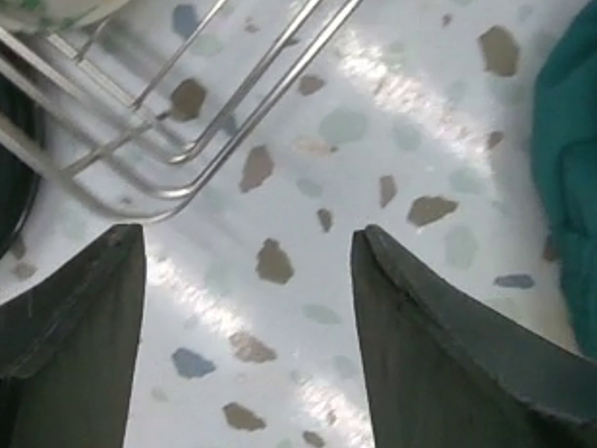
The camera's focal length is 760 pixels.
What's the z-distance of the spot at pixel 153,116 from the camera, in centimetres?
31.7 cm.
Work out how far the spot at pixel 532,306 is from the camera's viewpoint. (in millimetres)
329 mm.
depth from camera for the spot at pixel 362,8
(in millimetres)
310 mm.
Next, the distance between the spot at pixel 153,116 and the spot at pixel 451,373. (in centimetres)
25.4 cm.
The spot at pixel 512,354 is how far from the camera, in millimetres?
88 mm.
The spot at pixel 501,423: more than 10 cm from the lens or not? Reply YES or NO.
NO.
